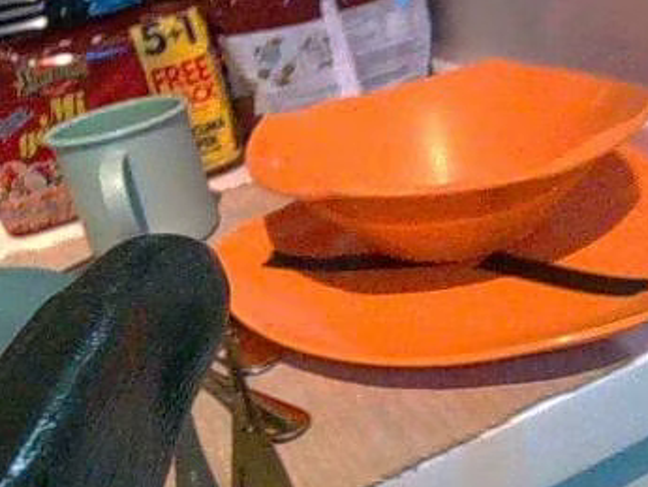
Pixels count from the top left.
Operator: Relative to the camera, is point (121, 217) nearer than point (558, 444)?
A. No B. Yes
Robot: A
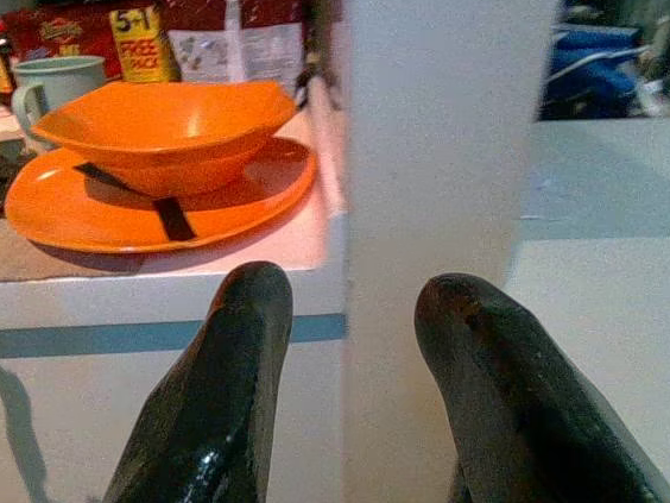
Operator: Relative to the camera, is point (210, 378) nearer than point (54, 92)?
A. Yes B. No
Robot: A
